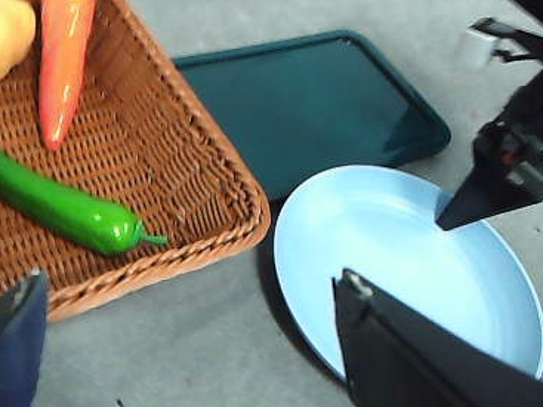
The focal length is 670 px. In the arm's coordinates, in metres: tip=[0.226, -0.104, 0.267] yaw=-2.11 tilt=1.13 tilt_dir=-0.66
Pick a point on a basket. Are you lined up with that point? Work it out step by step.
Basket: at (197, 135)
Going straight down, the gripper lands: below the image
Error right in the image ~ 0.053 m
Error up in the image ~ 0.251 m
Image right, in the arm's axes = (cos(yaw), sin(yaw)) = (cos(-2.11), sin(-2.11)) = (-0.513, -0.858)
Image up, in the arm's axes = (-sin(yaw), cos(yaw)) = (0.858, -0.513)
Move = error right * image right + error up * image up = 0.053 * (-0.513, -0.858) + 0.251 * (0.858, -0.513) = (0.188, -0.174) m
Goal = tip + move = (0.226, -0.104) + (0.188, -0.174) = (0.414, -0.278) m
Distance to move = sqrt(0.188**2 + (-0.174)**2) = 0.256 m
Lined up (within 0.02 m)? 0.256 >= 0.02, so no
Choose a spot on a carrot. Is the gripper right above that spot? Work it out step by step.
Carrot: at (61, 54)
Going straight down, the gripper lands: below the image
Error right in the image ~ -0.046 m
Error up in the image ~ 0.310 m
Image right, in the arm's axes = (cos(yaw), sin(yaw)) = (cos(-2.11), sin(-2.11)) = (-0.513, -0.858)
Image up, in the arm's axes = (-sin(yaw), cos(yaw)) = (0.858, -0.513)
Move = error right * image right + error up * image up = -0.046 * (-0.513, -0.858) + 0.310 * (0.858, -0.513) = (0.290, -0.120) m
Goal = tip + move = (0.226, -0.104) + (0.290, -0.120) = (0.516, -0.224) m
Distance to move = sqrt(0.290**2 + (-0.120)**2) = 0.314 m
Lined up (within 0.02 m)? 0.314 >= 0.02, so no
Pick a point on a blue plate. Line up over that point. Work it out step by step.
Blue plate: at (360, 231)
Going straight down, the gripper lands: below the image
Error right in the image ~ 0.195 m
Error up in the image ~ 0.238 m
Image right, in the arm's axes = (cos(yaw), sin(yaw)) = (cos(-2.11), sin(-2.11)) = (-0.513, -0.858)
Image up, in the arm's axes = (-sin(yaw), cos(yaw)) = (0.858, -0.513)
Move = error right * image right + error up * image up = 0.195 * (-0.513, -0.858) + 0.238 * (0.858, -0.513) = (0.104, -0.289) m
Goal = tip + move = (0.226, -0.104) + (0.104, -0.289) = (0.330, -0.393) m
Distance to move = sqrt(0.104**2 + (-0.289)**2) = 0.307 m
Lined up already (within 0.02 m)? 0.307 >= 0.02, so no
